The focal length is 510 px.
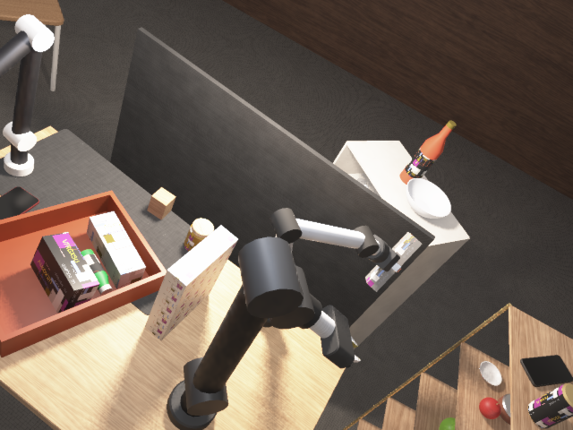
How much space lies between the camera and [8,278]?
48.05 inches

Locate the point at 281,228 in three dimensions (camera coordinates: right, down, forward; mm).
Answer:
(-10, 29, 1062)

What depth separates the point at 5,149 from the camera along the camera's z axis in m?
1.464

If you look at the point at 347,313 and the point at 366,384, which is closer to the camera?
the point at 347,313

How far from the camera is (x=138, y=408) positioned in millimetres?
1150

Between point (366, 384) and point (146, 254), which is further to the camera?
point (366, 384)

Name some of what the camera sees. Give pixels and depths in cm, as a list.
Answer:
- box (404, 253): 139.9 cm
- block (161, 203): 147.0 cm
- jar (198, 233): 141.3 cm

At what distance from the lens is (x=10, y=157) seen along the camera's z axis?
1.406 meters

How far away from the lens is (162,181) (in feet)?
6.615

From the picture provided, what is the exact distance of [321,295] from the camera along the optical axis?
6.325ft

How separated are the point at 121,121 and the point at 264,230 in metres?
0.688

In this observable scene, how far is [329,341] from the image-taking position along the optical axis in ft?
3.489

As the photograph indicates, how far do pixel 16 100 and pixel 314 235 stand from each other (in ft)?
2.665

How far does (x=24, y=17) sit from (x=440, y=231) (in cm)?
148.0

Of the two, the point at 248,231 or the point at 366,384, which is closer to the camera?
the point at 248,231

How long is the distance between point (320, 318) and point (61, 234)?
2.159 feet

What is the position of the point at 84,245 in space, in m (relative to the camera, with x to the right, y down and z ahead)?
(-0.535, 0.079, 1.357)

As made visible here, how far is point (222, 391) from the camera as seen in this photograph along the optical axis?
1.079m
